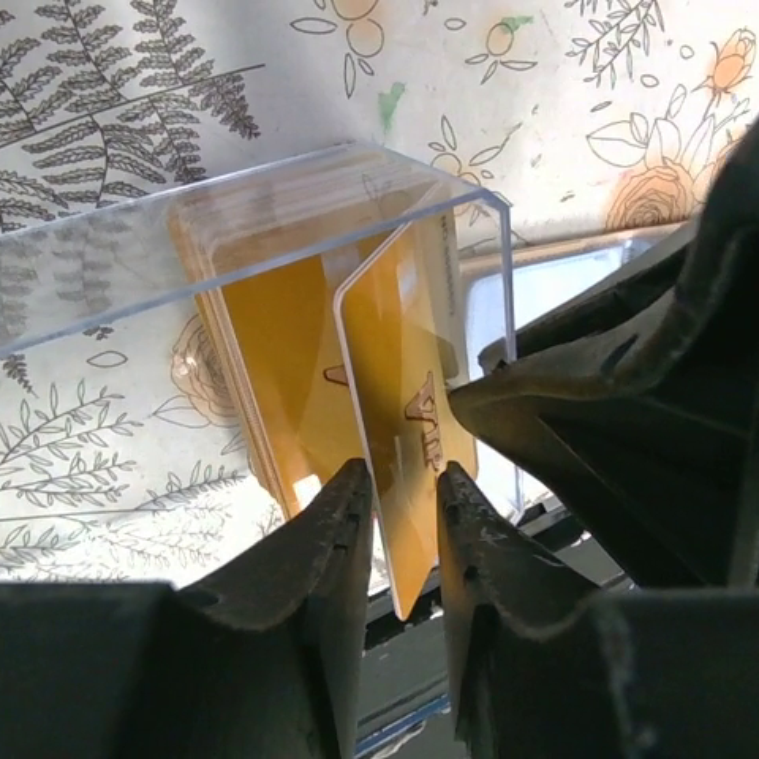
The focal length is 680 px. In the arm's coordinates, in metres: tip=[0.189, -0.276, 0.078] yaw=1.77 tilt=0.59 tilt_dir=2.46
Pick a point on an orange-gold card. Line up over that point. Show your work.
Orange-gold card: at (392, 331)
Where the gripper would land: (396, 465)
Offset right in the picture ≈ 0.003 m
Offset up in the picture ≈ 0.029 m
Picture right, in the arm's axes = (cos(yaw), sin(yaw)) = (cos(1.77), sin(1.77)) = (-0.198, 0.980)
Picture up, in the arm's axes = (-sin(yaw), cos(yaw)) = (-0.980, -0.198)
Move = offset right × picture right + offset up × picture up = 0.003 × (-0.198, 0.980) + 0.029 × (-0.980, -0.198) = (-0.029, -0.003) m
New position = tip + move = (0.189, -0.276) + (-0.029, -0.003) = (0.160, -0.279) m
Distance to move = √((-0.029)² + (-0.003)²) = 0.029 m
Lined up to begin with (within 0.02 m)? 0.029 ≥ 0.02, so no
